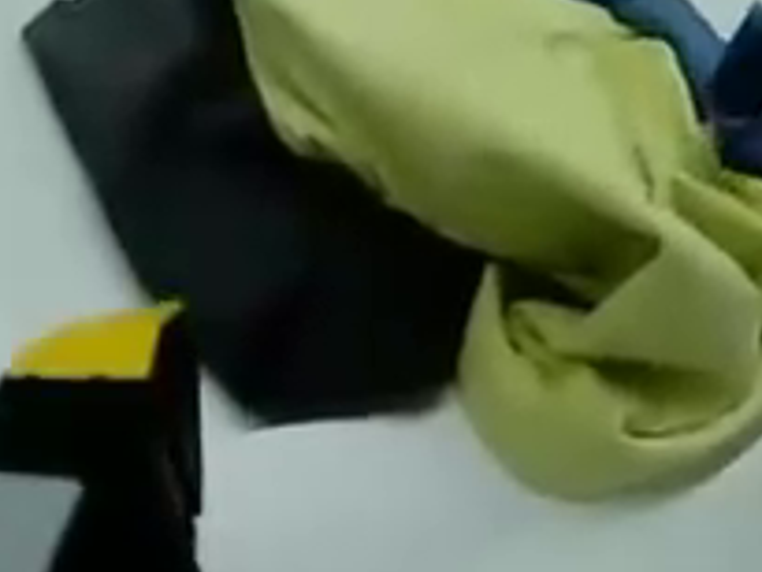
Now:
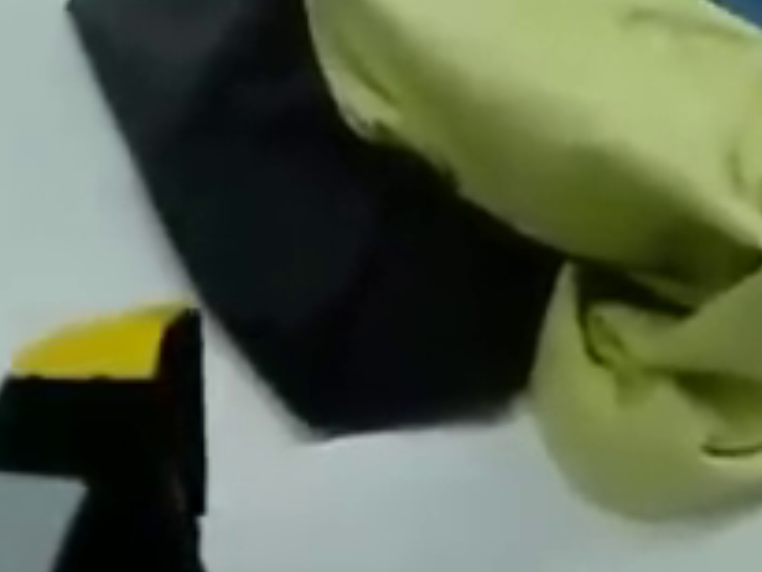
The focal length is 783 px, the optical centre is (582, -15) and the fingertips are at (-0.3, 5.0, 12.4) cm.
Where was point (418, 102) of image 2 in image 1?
[349, 119]
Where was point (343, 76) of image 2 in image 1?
[279, 97]
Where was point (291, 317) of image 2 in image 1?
[232, 316]
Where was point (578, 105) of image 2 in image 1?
[499, 120]
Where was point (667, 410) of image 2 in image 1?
[587, 396]
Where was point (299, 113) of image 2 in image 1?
[237, 132]
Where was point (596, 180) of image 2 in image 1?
[517, 187]
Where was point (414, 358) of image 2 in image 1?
[352, 353]
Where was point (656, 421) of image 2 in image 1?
[578, 406]
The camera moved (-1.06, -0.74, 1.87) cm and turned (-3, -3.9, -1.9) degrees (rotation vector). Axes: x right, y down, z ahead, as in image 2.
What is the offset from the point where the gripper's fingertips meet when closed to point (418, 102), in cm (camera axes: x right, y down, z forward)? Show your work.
Match in image 1: (349, 119)
Lens distortion: too large to triangulate
Estimated depth ~ 22.7 cm
Right of the camera ~ -4.9 cm
Down from the camera ~ 3.5 cm
From the fingertips = (right, down, depth) - fingertips = (-4.9, 3.5, 22.7) - (-0.3, 5.0, 12.4) = (-4.6, -1.5, 10.3) cm
If I closed now, would that point be between the fingertips? no
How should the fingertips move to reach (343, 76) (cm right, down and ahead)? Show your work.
Match in image 1: (279, 97)
Lens distortion: too large to triangulate
Estimated depth ~ 24.2 cm
Right of the camera ~ -7.6 cm
Down from the camera ~ 2.9 cm
From the fingertips = (right, down, depth) - fingertips = (-7.6, 2.9, 24.2) - (-0.3, 5.0, 12.4) = (-7.3, -2.1, 11.8) cm
If I closed now, would that point be between the fingertips? no
